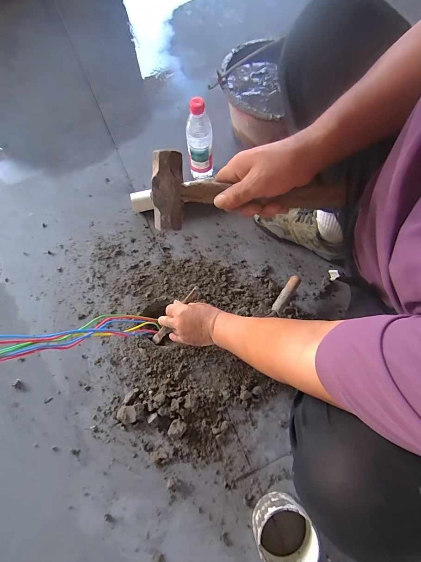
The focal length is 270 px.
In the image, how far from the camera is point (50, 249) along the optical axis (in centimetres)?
72.6

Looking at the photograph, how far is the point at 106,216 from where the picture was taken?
0.754 metres

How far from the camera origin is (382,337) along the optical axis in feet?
0.696

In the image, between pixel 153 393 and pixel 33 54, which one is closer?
pixel 153 393

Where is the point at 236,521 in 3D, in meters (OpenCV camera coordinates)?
(0.052, 0.478, 0.546)

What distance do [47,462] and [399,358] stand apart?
70.5cm

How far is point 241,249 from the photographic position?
2.382 ft

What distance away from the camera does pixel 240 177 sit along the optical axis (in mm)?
350

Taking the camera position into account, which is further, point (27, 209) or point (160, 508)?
point (27, 209)

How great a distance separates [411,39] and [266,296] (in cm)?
49.3

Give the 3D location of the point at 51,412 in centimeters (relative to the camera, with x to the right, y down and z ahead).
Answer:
(-35.9, 29.6, 61.5)

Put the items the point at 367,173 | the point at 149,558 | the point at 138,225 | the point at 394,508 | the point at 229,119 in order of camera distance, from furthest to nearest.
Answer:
the point at 229,119 → the point at 138,225 → the point at 149,558 → the point at 367,173 → the point at 394,508

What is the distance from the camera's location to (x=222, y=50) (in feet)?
3.206

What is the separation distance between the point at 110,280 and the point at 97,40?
852mm

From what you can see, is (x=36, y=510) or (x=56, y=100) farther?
(x=56, y=100)

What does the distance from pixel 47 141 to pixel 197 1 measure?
76.4 centimetres

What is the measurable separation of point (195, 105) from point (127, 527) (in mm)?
884

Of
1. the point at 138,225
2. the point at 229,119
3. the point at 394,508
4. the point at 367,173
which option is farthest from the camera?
the point at 229,119

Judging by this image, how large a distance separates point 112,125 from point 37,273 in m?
0.507

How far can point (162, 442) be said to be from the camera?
23.38 inches

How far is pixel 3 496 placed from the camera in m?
0.567

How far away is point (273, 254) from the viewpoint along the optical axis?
719 millimetres

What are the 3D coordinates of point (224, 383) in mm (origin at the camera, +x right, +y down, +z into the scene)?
(31, 233, 623)
